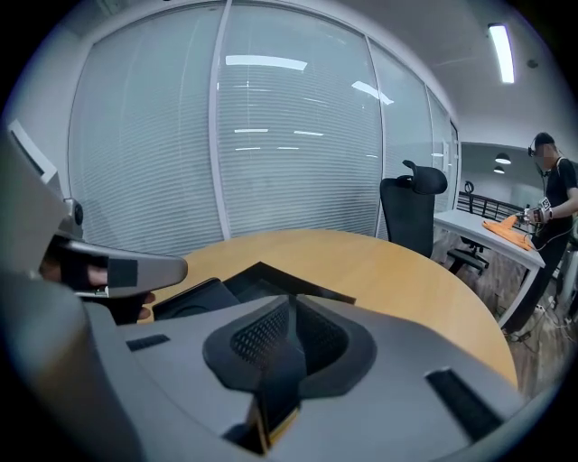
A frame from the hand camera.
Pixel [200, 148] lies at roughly 50.9 cm from the camera.
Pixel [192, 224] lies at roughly 59.6 cm from the camera.
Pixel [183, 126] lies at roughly 44.6 cm from the camera.
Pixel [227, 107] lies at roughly 48.3 cm from the camera.
